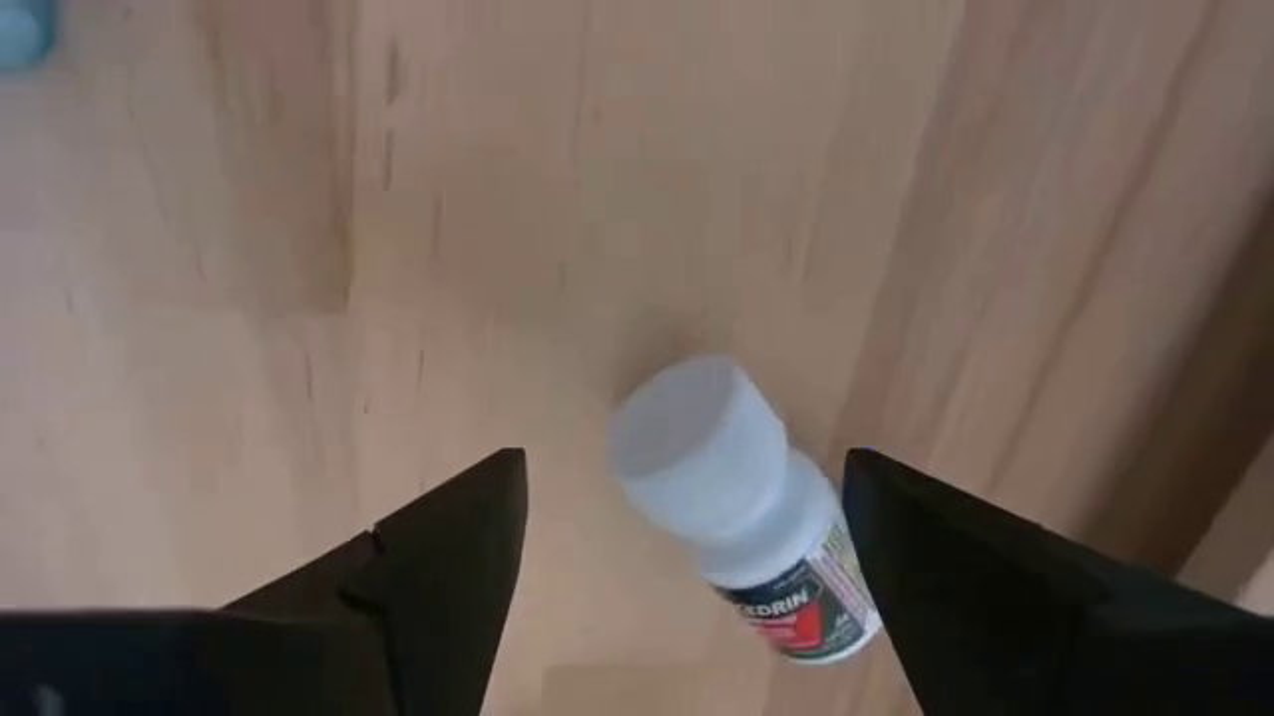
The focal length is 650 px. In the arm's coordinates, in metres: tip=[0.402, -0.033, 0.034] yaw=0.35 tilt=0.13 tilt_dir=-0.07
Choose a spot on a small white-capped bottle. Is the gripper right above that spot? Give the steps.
Small white-capped bottle: at (737, 504)
Where the gripper would land: (668, 410)
Gap right in the picture ≈ 0.013 m
Gap up in the picture ≈ -0.015 m
Picture right, in the arm's axes = (cos(yaw), sin(yaw)) = (cos(0.35), sin(0.35)) = (0.939, 0.343)
Picture up, in the arm's axes = (-sin(yaw), cos(yaw)) = (-0.343, 0.939)
Move = gap right × picture right + gap up × picture up = 0.013 × (0.939, 0.343) + (-0.015) × (-0.343, 0.939) = (0.017, -0.010) m
New position = tip + move = (0.402, -0.033) + (0.017, -0.010) = (0.419, -0.043) m
Distance to move = √(0.017² + (-0.010)²) = 0.01972 m
Lined up (within 0.02 m)? 0.01972 < 0.02, so yes
